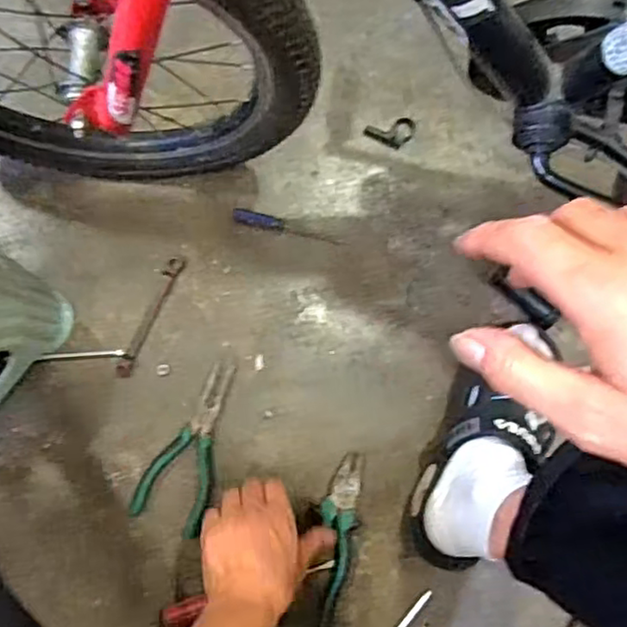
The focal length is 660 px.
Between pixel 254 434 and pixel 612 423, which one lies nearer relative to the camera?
pixel 612 423

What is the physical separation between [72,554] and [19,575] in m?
0.058

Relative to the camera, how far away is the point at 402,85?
30.20 inches

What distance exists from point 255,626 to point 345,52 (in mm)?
617

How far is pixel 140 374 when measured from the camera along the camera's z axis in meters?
0.705

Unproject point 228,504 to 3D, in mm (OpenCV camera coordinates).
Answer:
(-81, 184, 618)

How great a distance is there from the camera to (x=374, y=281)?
75.7cm

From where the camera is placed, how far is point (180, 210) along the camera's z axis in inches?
28.56

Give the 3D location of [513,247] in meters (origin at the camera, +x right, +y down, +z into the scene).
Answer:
(0.080, -0.026, 0.274)

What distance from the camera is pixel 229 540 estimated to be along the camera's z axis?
570 mm

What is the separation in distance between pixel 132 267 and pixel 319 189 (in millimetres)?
228

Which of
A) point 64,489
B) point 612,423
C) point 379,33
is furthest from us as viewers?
point 379,33

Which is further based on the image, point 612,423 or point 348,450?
point 348,450

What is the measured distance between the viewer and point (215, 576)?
558 millimetres

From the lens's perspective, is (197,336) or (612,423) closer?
(612,423)

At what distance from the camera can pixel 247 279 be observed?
2.408ft

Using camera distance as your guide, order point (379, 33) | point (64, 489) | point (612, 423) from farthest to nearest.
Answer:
point (379, 33) > point (64, 489) > point (612, 423)

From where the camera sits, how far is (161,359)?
70.9 centimetres

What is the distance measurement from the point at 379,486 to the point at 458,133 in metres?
0.411

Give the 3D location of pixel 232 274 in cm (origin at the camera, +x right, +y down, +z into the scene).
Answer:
(-9.1, -4.3, 73.1)

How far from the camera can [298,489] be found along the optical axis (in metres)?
0.697

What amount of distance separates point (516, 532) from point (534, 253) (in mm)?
353

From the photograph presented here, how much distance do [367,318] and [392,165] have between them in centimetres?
17.8
